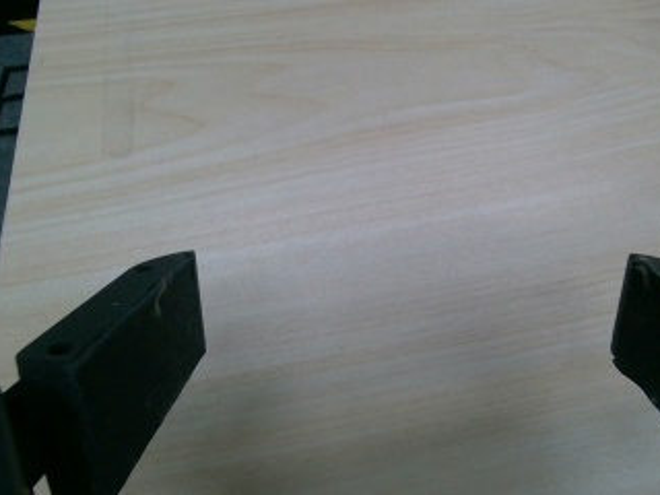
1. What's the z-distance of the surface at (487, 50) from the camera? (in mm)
165 mm from the camera.
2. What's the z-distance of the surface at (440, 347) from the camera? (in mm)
116 mm from the camera.
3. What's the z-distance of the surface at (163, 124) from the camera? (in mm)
155 mm from the camera.
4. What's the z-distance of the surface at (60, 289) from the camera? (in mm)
130 mm from the camera.
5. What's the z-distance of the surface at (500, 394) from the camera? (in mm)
110 mm from the camera.
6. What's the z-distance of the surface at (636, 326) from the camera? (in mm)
79 mm from the camera.
